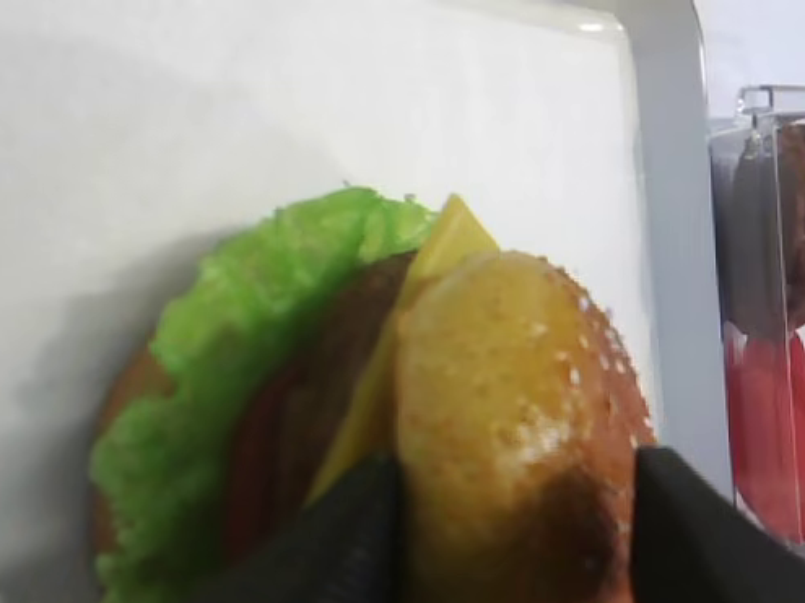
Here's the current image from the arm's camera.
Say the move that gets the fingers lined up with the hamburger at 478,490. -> 0.5 cm to the left and 1.6 cm up in the end effector's frame.
